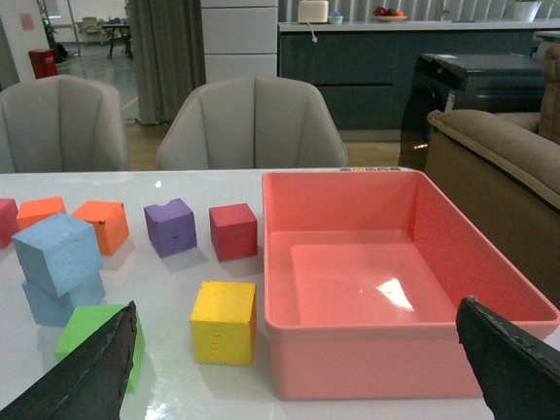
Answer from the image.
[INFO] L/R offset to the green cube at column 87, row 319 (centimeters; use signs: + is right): -16.7
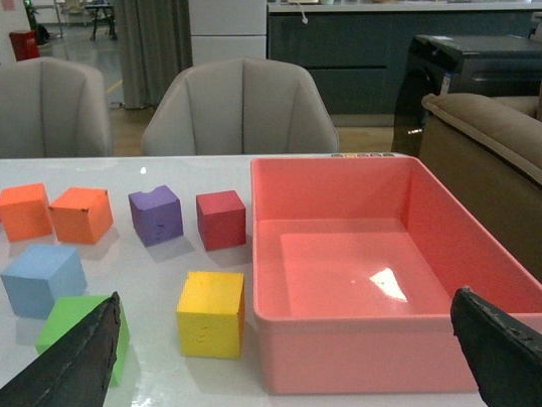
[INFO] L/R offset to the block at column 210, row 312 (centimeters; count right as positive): -3.3
